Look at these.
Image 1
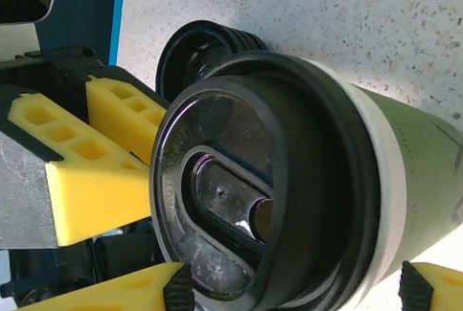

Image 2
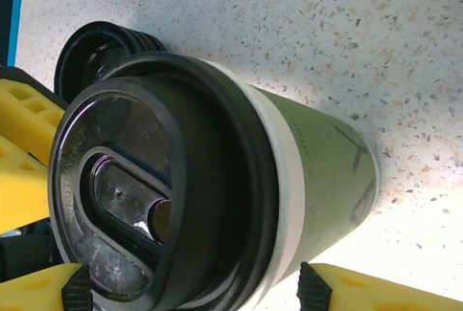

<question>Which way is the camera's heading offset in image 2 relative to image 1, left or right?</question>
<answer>Right.</answer>
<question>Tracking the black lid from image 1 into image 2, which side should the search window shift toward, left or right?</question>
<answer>Left.</answer>
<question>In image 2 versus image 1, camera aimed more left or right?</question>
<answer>Right.</answer>
